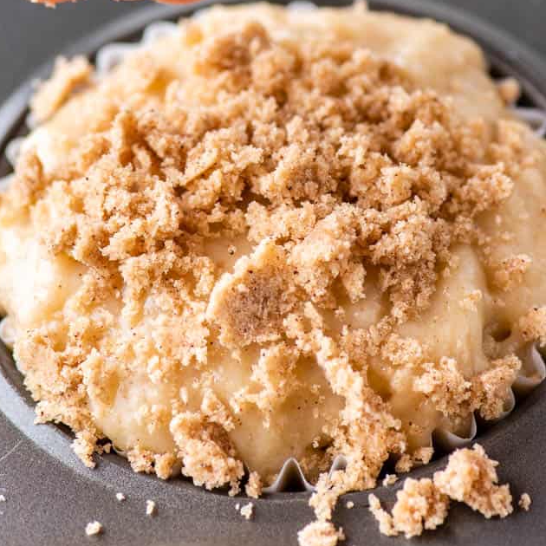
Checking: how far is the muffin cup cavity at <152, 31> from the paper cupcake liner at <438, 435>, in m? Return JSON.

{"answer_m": 0.06}

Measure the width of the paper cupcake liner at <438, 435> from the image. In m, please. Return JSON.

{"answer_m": 0.06}

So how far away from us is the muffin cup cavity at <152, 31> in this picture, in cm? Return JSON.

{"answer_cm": 28}

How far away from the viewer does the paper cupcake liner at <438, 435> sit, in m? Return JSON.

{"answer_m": 0.25}

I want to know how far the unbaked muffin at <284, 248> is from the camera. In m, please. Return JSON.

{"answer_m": 0.24}

